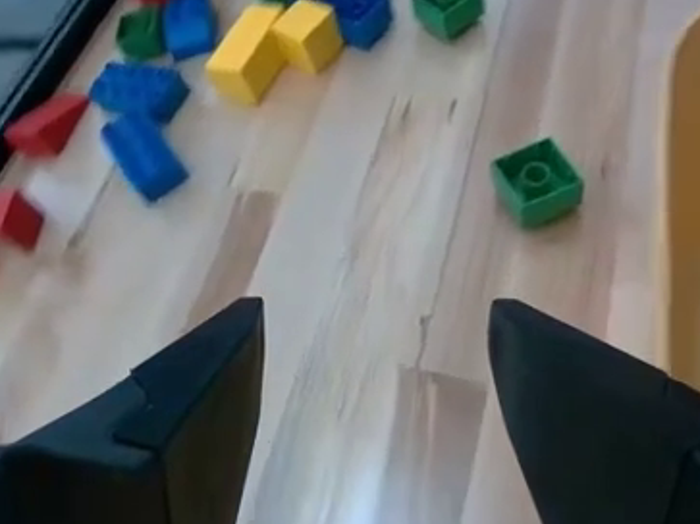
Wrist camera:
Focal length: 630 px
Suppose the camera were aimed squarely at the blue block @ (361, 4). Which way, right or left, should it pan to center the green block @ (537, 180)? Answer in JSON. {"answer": "right"}
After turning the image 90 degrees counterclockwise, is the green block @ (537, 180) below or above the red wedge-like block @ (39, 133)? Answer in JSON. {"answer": "above"}
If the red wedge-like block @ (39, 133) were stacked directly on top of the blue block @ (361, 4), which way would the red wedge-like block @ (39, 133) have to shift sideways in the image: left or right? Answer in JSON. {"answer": "right"}
